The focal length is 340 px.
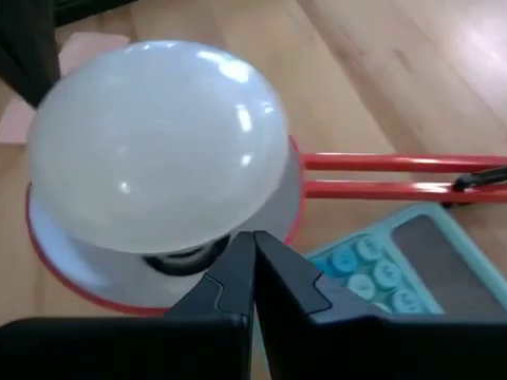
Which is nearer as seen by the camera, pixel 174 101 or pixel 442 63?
pixel 174 101

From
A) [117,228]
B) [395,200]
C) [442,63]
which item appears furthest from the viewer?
[442,63]

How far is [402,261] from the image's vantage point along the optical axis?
0.233 m

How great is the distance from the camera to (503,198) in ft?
0.805

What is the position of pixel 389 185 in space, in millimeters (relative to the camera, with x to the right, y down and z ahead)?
(94, -3, 246)

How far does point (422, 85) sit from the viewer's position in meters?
0.323

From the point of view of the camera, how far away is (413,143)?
0.296 m

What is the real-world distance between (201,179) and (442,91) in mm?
298

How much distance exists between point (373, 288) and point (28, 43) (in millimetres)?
230

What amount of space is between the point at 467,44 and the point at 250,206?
13.64 inches

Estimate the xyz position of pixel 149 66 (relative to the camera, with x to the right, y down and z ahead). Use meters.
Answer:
(-0.036, -0.043, 0.117)

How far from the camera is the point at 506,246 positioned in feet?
0.823

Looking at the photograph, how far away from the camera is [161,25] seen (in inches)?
15.93

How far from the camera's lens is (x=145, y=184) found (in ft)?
0.322

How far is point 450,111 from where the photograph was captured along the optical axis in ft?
1.008

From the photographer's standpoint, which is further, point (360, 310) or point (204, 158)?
point (204, 158)

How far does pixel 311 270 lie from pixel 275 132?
52 millimetres

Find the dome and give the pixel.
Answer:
(159,143)
